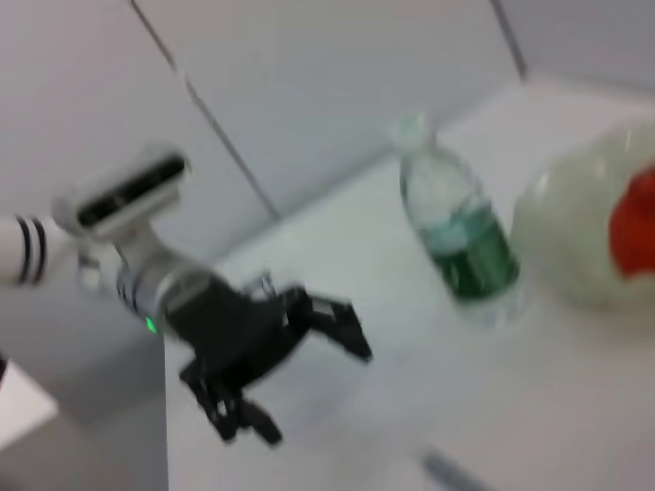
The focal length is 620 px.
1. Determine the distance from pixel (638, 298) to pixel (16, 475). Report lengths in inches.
Around 41 inches.
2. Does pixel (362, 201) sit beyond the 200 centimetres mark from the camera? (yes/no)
No.
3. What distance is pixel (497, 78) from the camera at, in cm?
It's 87 centimetres away.
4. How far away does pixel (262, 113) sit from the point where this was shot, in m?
Close to 0.82 metres.
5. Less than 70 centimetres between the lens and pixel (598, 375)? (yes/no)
Yes.
